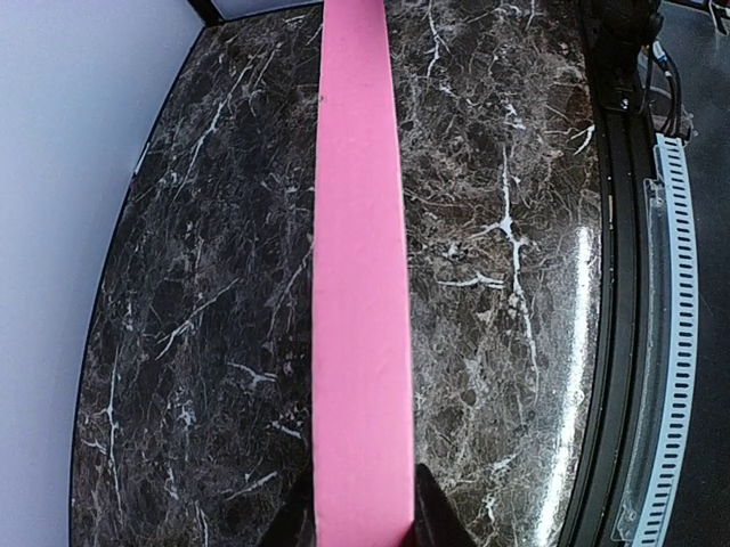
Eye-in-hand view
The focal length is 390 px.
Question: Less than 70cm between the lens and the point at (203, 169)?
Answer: Yes

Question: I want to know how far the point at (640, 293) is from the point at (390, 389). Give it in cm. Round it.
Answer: About 40cm

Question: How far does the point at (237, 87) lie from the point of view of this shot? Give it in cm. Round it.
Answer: About 58cm

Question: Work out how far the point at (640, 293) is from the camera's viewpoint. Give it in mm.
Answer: About 342mm

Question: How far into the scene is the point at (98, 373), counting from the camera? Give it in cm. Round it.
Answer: About 51cm

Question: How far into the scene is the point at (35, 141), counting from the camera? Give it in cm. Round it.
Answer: About 42cm

